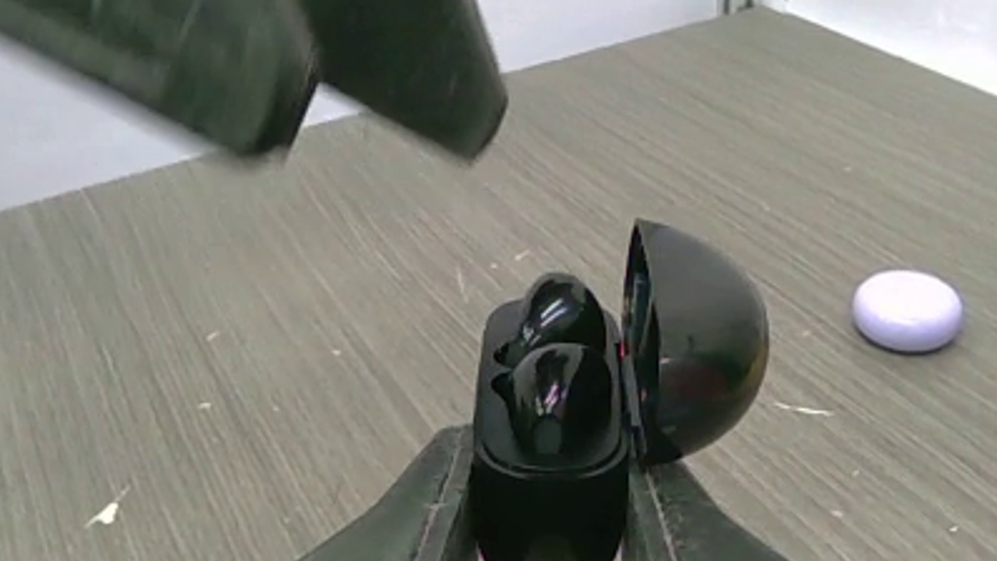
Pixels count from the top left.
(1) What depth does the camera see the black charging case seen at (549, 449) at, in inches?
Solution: Looks like 4.7 inches.
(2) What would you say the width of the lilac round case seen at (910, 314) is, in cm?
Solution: Around 5.0 centimetres across.
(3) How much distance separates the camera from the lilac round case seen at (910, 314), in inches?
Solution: Estimated at 17.5 inches.
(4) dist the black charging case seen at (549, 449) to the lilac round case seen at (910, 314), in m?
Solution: That's roughly 0.360 metres.
